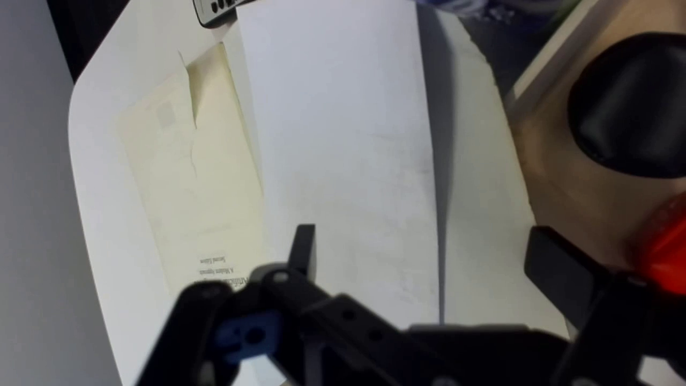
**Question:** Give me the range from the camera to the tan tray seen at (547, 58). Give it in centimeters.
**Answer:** 14.6 cm.

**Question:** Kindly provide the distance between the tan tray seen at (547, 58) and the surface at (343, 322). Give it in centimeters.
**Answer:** 12.3 cm.

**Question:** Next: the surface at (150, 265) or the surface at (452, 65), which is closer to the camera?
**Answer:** The surface at (452, 65).

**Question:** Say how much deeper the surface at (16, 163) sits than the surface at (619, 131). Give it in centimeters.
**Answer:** 168.5 cm.

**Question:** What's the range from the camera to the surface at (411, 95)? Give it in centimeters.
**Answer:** 17.3 cm.

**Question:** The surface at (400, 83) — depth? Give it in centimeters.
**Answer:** 17.6 cm.

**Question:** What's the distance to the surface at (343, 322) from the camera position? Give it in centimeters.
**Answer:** 8.9 cm.

